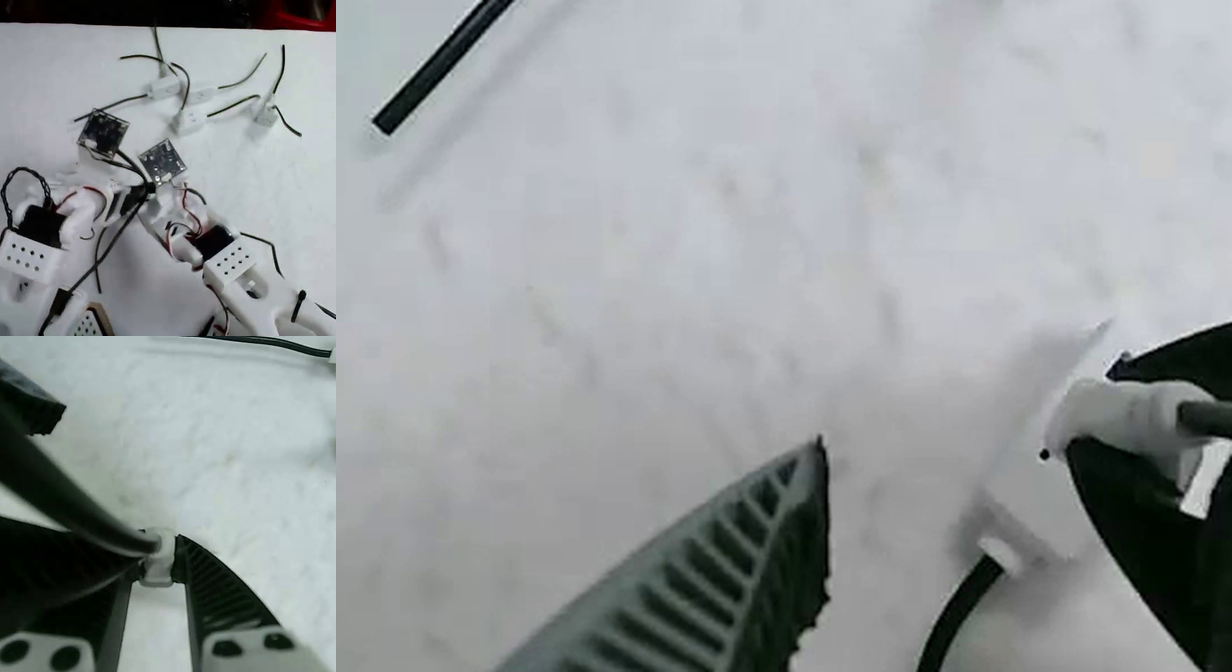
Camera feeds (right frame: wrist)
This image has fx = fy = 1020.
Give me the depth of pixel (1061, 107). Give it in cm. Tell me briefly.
The distance from the camera to pixel (1061, 107) is 21.8 centimeters.
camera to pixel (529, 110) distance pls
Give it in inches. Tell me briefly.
In camera coordinates, pixel (529, 110) has a depth of 9.2 inches.
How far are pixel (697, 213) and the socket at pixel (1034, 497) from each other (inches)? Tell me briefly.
The estimated distance from the socket at pixel (1034, 497) to pixel (697, 213) is 3.7 inches.
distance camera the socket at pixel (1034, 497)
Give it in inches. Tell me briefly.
Seen from the camera, the socket at pixel (1034, 497) lies at a depth of 8.3 inches.
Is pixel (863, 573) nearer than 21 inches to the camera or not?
Yes.
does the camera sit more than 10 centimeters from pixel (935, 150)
Yes.
